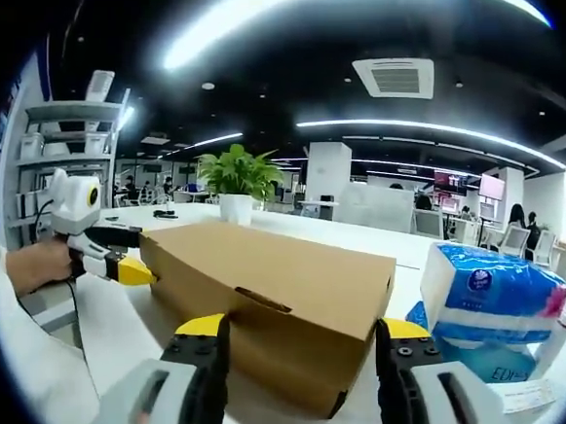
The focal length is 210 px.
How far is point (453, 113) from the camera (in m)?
2.212
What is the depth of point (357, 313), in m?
0.098
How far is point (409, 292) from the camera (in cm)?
32.6
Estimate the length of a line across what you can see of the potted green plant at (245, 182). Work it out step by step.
Real size ≈ 28.7 cm
Opposite edges: (215, 193), (280, 170)
Size in pixels = √((280 − 215)² + (193 − 170)²) = 69 px
